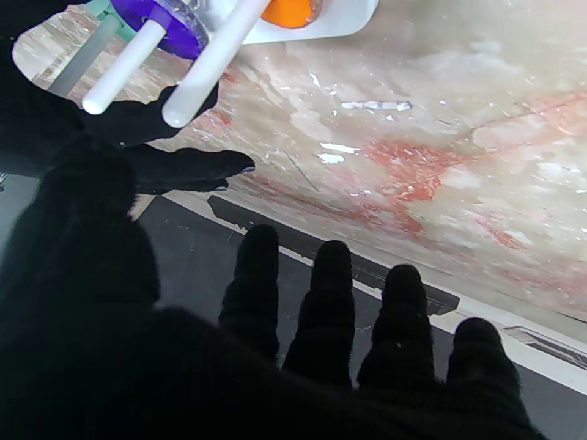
The point at (182, 233) sits 76.7 cm from the camera.
The distance of the point at (182, 233) from the point at (522, 321) is about 66.3 cm.
The point at (162, 143) lies at roughly 51.7 cm from the camera.
The segment joining the point at (520, 18) and the point at (573, 202) has a length of 15.2 cm.
For the point at (556, 167) versus the point at (520, 18), closer to the camera is the point at (520, 18).
